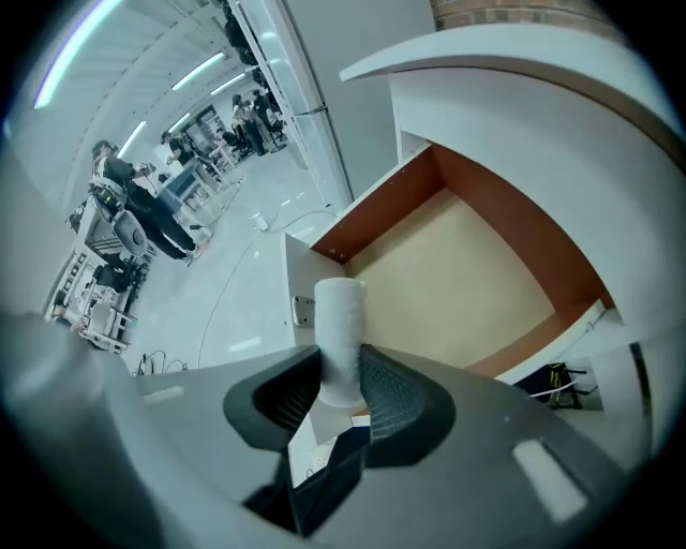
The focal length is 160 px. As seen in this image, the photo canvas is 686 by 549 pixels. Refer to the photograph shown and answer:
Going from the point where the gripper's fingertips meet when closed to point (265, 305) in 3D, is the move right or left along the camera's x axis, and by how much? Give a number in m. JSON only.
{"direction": "left", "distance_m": 0.454}

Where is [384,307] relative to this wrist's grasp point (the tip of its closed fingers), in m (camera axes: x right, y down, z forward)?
(0.081, 0.016, 0.173)

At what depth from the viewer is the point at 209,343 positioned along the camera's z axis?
86.5 cm

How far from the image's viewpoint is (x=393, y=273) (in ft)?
0.94

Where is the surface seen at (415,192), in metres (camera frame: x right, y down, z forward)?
(0.130, -0.137, 0.260)

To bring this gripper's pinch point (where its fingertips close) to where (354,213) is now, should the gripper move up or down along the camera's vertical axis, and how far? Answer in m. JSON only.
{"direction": "up", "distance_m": 0.148}

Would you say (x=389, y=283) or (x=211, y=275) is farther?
(x=211, y=275)

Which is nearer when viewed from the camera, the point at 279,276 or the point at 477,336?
the point at 477,336

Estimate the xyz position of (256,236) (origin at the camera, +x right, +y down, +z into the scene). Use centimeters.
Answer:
(-75.0, -28.2, 130.2)

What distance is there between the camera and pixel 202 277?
127.4 cm

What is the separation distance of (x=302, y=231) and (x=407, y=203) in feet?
3.23

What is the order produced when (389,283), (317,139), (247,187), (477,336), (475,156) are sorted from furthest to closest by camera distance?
1. (247,187)
2. (317,139)
3. (389,283)
4. (477,336)
5. (475,156)

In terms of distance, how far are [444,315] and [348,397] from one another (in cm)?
18.4

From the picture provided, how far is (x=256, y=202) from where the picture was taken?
170.0cm

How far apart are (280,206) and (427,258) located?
1.53 meters

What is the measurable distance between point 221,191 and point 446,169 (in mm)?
3825

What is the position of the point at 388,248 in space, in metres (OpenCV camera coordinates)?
(0.090, -0.040, 0.310)

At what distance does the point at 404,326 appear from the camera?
24.4 centimetres

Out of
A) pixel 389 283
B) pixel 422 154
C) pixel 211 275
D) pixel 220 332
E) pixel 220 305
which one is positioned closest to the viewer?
pixel 422 154

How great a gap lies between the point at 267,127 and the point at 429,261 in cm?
508.0

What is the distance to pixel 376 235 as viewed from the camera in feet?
1.08

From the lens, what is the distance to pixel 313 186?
1488mm

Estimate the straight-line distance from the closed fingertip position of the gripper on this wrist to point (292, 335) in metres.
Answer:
0.09

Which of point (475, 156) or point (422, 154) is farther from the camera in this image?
point (422, 154)

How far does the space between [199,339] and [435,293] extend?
1461mm

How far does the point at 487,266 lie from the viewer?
187 millimetres

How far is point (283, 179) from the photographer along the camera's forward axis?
5.979 ft
